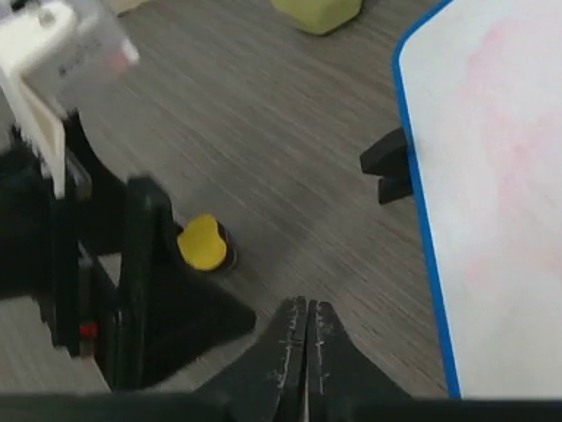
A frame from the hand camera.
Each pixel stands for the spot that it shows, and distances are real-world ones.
Straight-line distance, pixel (468, 47) to pixel (107, 78)?
Answer: Measured in 3D, the distance from pixel (468, 47) to pixel (107, 78) is 7.4 inches.
Let me know the depth of pixel (420, 112).
Answer: Measured from the camera, pixel (420, 112) is 12.7 inches away.
From where the camera is, is pixel (107, 78) the more distant one compared to pixel (499, 109)? Return a boolean.
Answer: False
pixel (336, 252) further than 20 inches from cam
Return a boolean.
Answer: False
At what distance from the camera does pixel (37, 246) appear?
Answer: By my estimate, pixel (37, 246) is 9.8 inches from the camera.
